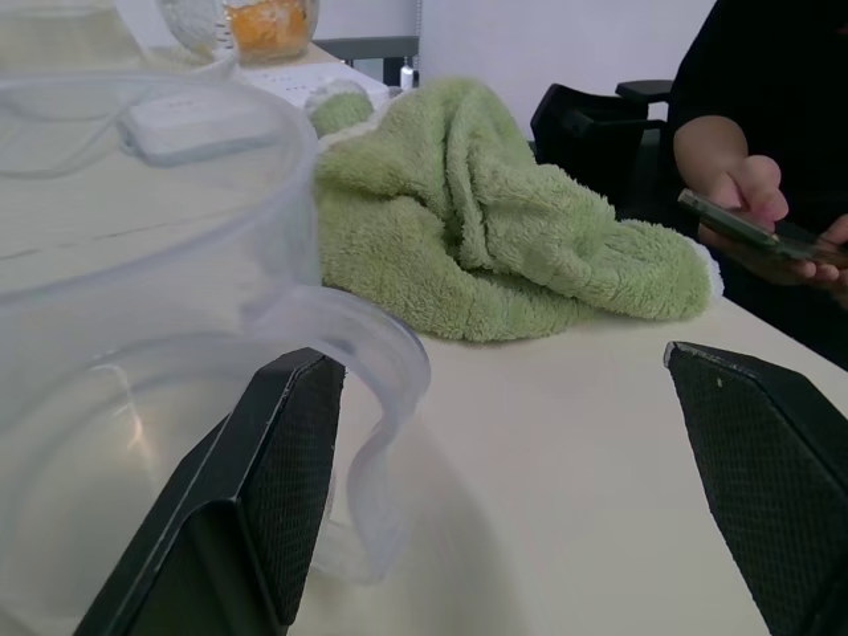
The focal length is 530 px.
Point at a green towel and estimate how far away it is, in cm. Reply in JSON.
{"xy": [504, 253], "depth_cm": 20.4}
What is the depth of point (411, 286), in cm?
20.6
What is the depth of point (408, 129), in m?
0.23
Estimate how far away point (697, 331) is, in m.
0.23
